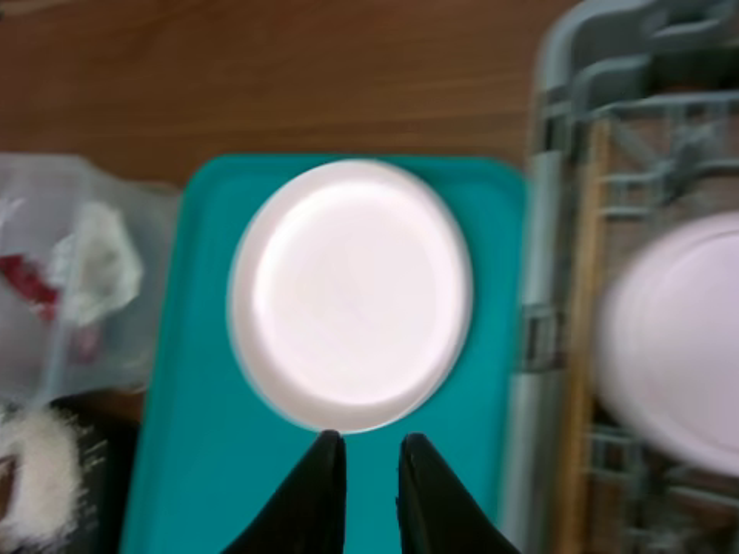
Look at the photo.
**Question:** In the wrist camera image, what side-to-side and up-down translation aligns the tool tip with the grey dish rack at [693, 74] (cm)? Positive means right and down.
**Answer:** [16.2, -5.9]

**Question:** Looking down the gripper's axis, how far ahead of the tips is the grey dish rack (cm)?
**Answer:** 19.8

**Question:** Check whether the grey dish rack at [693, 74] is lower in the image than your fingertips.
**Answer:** no

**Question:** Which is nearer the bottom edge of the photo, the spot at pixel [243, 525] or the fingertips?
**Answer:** the spot at pixel [243, 525]

